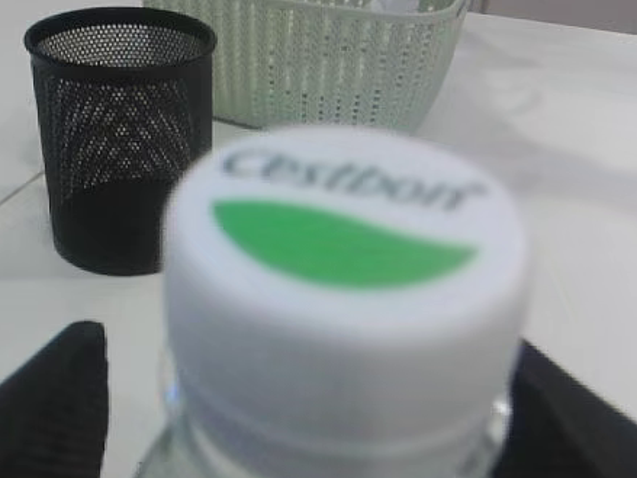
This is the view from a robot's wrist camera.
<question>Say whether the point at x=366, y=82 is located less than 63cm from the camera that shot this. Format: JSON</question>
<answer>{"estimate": true}</answer>
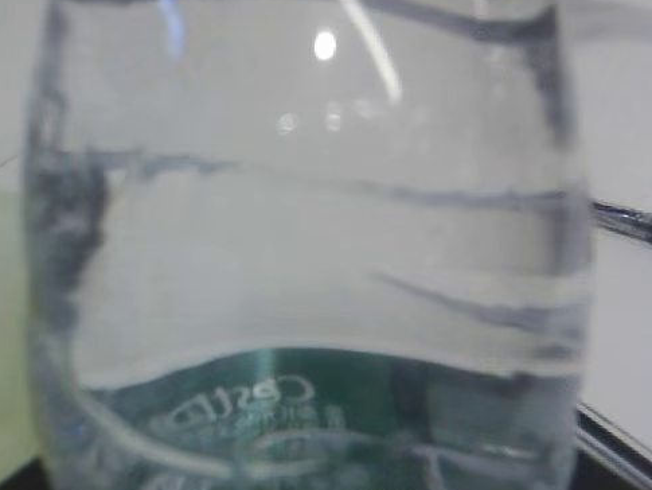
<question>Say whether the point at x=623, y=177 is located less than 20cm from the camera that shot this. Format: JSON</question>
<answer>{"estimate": false}</answer>
